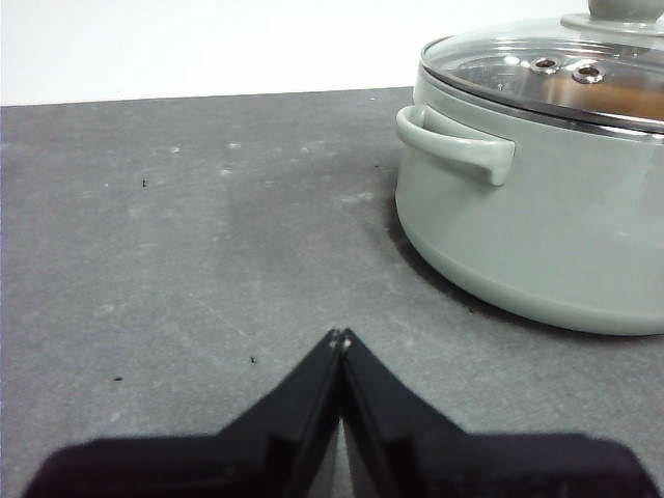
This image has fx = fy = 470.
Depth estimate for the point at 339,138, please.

56.3 cm.

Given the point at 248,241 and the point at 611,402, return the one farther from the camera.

The point at 248,241.

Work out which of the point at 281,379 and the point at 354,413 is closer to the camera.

The point at 354,413.

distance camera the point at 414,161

30.3 cm.

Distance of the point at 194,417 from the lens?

23.7 cm.

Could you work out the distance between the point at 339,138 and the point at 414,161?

27.6 cm.

